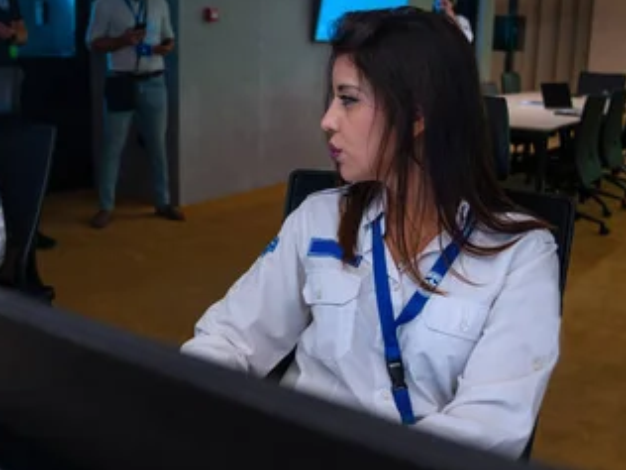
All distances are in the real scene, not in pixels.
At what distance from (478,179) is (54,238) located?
3.72 meters

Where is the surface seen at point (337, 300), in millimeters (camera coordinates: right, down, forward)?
(36, 99, 1267)

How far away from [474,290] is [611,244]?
4262 millimetres

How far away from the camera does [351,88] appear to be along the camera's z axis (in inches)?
47.4

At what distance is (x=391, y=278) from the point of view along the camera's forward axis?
1.26 m

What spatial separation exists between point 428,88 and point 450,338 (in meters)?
0.35

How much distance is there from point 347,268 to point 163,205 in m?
4.04

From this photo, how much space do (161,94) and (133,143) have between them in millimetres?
702

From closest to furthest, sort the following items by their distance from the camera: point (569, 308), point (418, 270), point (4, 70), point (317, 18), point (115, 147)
1. point (418, 270)
2. point (4, 70)
3. point (569, 308)
4. point (115, 147)
5. point (317, 18)

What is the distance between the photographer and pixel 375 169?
1.23 meters

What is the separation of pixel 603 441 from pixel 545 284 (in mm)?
1664

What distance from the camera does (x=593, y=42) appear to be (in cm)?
1354

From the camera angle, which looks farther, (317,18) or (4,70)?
(317,18)

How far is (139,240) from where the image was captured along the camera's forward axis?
4.64 m

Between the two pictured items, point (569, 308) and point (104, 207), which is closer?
point (569, 308)

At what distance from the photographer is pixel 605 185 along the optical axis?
7.16 metres

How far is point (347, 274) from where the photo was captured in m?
1.28

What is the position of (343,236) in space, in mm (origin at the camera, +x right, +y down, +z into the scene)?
(46, 3, 1304)

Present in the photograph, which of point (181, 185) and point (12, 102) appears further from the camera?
point (181, 185)

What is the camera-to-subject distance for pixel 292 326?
135cm

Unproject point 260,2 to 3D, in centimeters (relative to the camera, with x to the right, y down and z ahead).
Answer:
(-38, -168, 601)

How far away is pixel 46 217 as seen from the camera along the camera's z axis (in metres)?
5.02

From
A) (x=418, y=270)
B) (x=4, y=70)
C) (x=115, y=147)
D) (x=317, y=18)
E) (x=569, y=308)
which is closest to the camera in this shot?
(x=418, y=270)
